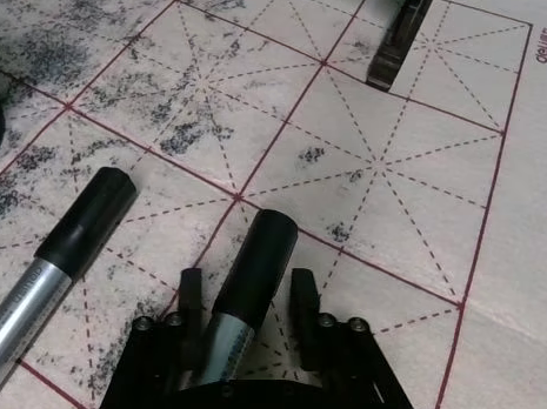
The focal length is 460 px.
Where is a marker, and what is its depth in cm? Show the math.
Pixel: (78, 239)
Edge pixels: (11, 291), (48, 318)
Apparent size = sqrt((48 - 11)**2 + (318 - 291)**2) = 46 px
True size ~ 1.7 cm
Distance = focal length * true size / apparent size = 460 * 1.7 / 46 = 17.0 cm
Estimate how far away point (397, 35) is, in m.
0.240
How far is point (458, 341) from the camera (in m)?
0.172
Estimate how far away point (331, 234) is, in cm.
20.0
